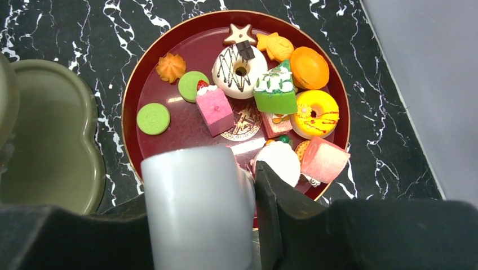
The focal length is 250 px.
Q: If the camera swivels sideways, in which direction, right or left, is the donut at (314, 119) lost before it is ever centred?
A. right
B. left
A: B
Q: If the image's left-right axis were kept as is, which side of the donut would the green disc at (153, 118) be on: right or left?
A. left
B. right
A: A
Q: For someone facing the lens head-on, which arm, left or right, would have to reach across their body to touch the green disc?
A. right
B. left
A: B
